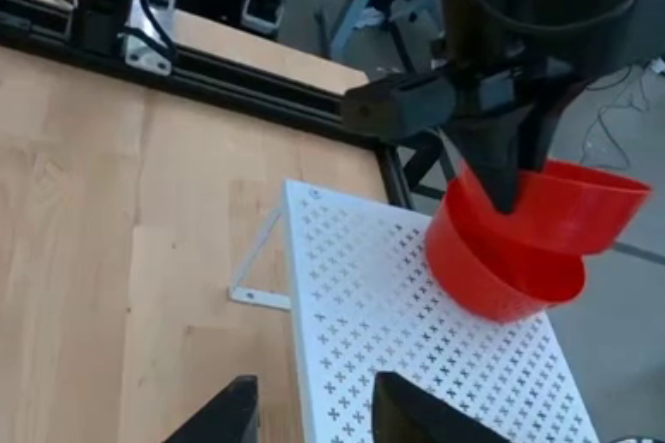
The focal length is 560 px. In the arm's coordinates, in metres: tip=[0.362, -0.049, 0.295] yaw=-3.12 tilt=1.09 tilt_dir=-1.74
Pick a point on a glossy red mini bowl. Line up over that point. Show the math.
Glossy red mini bowl: pixel (550, 198)
Going straight down, the gripper lands: below the picture
Error right in the picture ≈ 0.189 m
Error up in the picture ≈ 0.201 m
Picture right, in the arm's axes = (cos(yaw), sin(yaw)) = (cos(-3.12), sin(-3.12)) = (-1.000, -0.022)
Picture up, in the arm's axes = (-sin(yaw), cos(yaw)) = (0.022, -1.000)
Move = error right × picture right + error up × picture up = 0.189 × (-1.000, -0.022) + 0.201 × (0.022, -1.000) = (-0.185, -0.205) m
Target = tip + move = (0.362, -0.049) + (-0.185, -0.205) = (0.177, -0.254) m
Length of the move = √((-0.185)² + (-0.205)²) = 0.276 m
Lined up already (within 0.02 m)? 0.276 ≥ 0.02, so no
